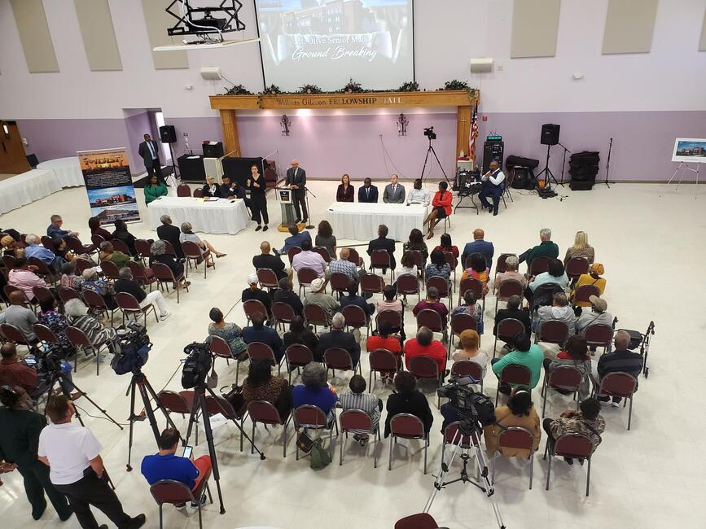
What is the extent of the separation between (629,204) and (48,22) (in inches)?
647

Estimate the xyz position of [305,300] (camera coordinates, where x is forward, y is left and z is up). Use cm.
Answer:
(758, 64, -49)

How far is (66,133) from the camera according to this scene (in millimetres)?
17344

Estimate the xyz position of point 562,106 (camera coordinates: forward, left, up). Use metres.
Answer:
(13.87, -5.19, 3.93)

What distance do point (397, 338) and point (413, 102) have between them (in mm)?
8510

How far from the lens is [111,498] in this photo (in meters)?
4.75

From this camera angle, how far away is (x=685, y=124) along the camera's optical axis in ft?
44.1

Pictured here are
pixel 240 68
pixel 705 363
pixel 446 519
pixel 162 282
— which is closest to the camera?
pixel 446 519

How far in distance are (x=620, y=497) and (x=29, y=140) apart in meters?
18.9

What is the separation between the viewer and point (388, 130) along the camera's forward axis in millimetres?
15109

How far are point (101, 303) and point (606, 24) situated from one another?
40.3 feet

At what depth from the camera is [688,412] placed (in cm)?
616

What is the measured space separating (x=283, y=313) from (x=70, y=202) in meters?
10.9

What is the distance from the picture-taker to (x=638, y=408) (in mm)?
6270

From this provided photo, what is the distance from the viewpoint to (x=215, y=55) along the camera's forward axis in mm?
15422

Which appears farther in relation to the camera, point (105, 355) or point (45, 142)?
point (45, 142)

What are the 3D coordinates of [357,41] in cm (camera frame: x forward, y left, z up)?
(1432, -13, 573)

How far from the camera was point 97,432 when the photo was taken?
643 cm

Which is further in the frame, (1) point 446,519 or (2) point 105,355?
(2) point 105,355

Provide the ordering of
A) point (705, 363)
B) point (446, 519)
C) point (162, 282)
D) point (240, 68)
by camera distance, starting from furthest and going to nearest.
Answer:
point (240, 68)
point (162, 282)
point (705, 363)
point (446, 519)

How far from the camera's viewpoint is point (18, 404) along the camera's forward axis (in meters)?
4.77

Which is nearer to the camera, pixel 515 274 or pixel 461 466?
pixel 461 466

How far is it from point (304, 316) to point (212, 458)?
2785 millimetres
